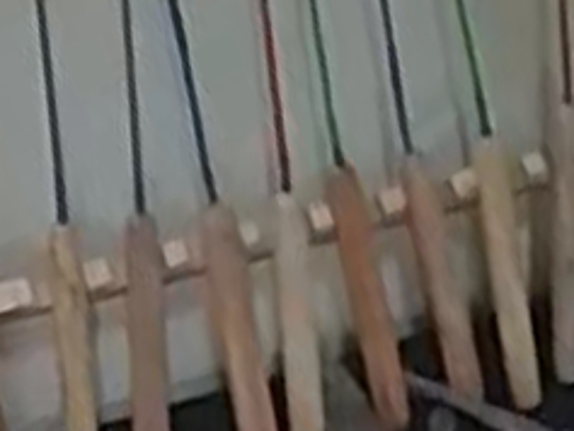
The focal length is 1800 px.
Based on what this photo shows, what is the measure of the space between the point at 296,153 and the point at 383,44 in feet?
0.235

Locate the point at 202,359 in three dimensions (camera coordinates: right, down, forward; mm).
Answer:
(-50, 84, 1058)

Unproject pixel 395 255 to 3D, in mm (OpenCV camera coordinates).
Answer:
(67, 25, 1111)

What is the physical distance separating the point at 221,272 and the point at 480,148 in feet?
0.510

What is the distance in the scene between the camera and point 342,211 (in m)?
0.951

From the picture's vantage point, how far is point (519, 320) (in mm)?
997

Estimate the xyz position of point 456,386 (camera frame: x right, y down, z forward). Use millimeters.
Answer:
(95, 95, 1009)

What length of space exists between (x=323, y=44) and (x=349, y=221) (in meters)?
0.101

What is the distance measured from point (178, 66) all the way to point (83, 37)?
5.3 centimetres

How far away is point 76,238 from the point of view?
0.890 meters

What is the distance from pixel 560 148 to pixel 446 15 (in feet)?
0.340

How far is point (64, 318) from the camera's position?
2.996ft

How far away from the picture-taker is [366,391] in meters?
1.005

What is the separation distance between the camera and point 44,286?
903mm

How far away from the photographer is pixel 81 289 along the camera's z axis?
0.901 meters

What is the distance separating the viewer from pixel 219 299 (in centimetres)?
93.9

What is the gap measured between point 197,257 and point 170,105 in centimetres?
7.9

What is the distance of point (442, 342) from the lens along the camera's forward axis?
39.79 inches
